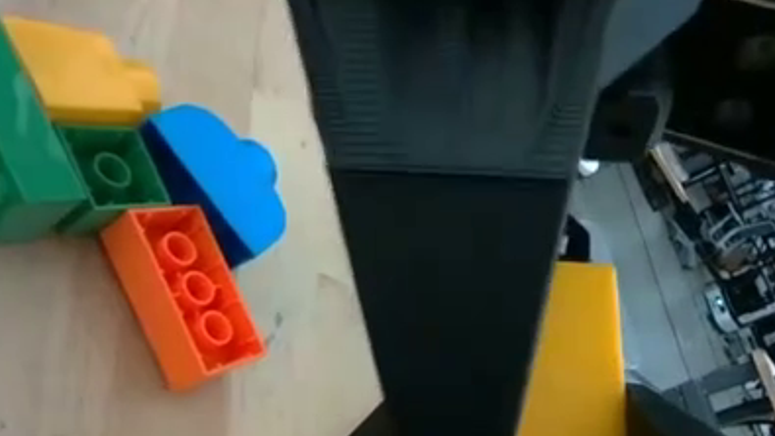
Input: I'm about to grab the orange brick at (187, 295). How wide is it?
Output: About 0.036 meters.
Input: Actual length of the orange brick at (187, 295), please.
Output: About 0.063 meters.
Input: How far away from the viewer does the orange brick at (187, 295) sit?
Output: About 0.222 meters.
